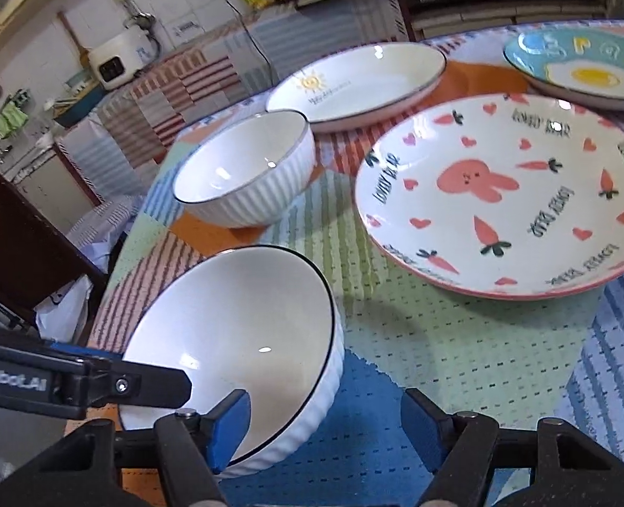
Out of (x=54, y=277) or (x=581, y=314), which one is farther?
(x=54, y=277)

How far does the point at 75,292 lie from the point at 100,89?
0.833 m

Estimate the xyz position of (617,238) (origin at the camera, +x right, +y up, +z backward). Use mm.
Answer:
(172, 16, -173)

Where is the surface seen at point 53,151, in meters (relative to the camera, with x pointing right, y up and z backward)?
(-1.047, 0.456, -1.320)

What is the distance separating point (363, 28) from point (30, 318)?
1.409 metres

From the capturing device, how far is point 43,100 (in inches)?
60.67

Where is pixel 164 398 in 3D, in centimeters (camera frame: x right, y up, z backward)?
(-6.0, -5.6, -14.2)

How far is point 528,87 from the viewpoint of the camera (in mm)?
331

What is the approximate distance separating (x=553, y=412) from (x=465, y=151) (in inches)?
7.93

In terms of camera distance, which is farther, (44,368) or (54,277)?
(54,277)

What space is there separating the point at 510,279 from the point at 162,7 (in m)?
1.732

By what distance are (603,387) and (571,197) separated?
12.7 centimetres

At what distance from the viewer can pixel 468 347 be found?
0.185m

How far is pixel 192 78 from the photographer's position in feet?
3.893

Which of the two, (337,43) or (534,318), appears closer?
(534,318)

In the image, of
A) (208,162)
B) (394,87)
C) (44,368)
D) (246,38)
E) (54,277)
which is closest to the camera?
(44,368)

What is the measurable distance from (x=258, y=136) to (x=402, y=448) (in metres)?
0.273

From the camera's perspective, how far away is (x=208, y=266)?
210 millimetres

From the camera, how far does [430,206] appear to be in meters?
0.254

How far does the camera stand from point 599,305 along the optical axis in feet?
0.550

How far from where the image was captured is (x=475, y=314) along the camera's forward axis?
19.7 cm

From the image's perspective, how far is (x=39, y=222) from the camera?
849 millimetres

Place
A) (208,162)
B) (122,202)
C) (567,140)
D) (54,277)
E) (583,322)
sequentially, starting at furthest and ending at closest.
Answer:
(122,202) → (54,277) → (208,162) → (567,140) → (583,322)
